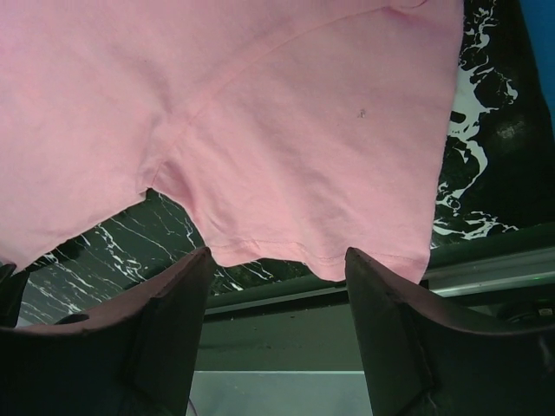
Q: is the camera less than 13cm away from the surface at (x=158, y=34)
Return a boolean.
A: False
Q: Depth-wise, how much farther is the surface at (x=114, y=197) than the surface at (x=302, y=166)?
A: 8.5cm
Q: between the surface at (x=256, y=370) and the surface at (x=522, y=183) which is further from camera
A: The surface at (x=256, y=370)
